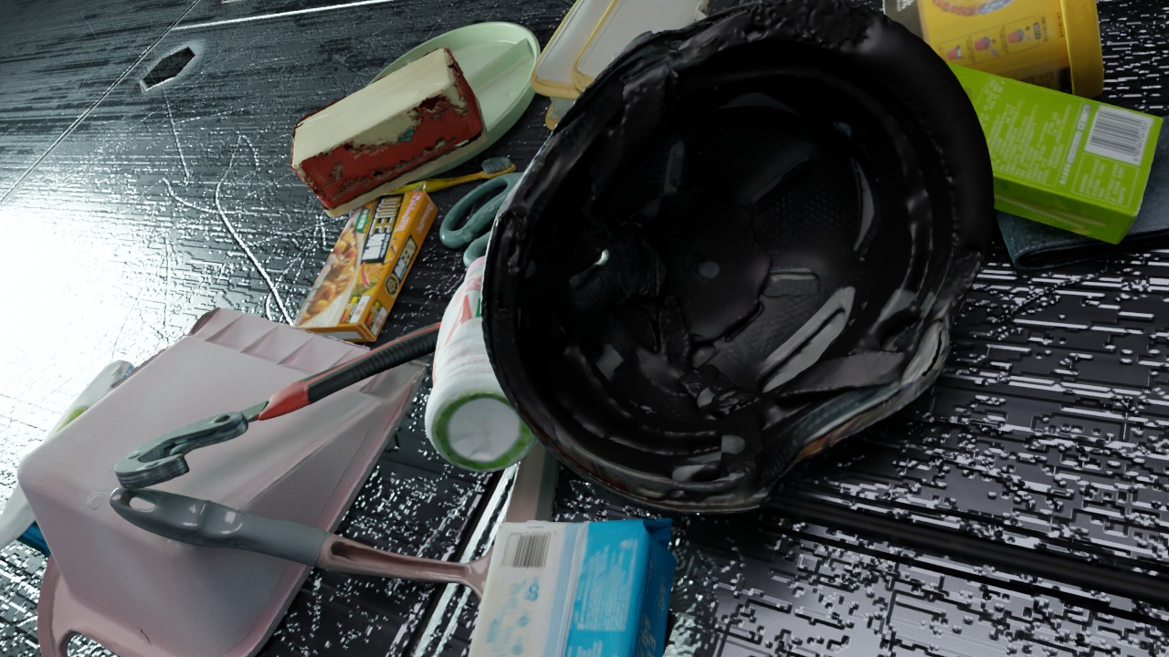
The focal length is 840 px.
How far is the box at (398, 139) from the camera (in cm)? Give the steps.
Endpoints: (298, 176), (469, 85)
Actual span ≈ 17.5 cm
Span in pixels = sqrt((469 - 298)^2 + (176 - 85)^2) = 194 px
Distance = focal length * actual span / span in pixels = 840 * 17.5 / 194 = 75.8 cm
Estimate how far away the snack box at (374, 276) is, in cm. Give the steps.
Endpoints: (414, 191), (339, 339)
Actual span ≈ 14.3 cm
Span in pixels = sqrt((414 - 339)^2 + (339 - 191)^2) = 166 px
Distance = focal length * actual span / span in pixels = 840 * 14.3 / 166 = 72.4 cm
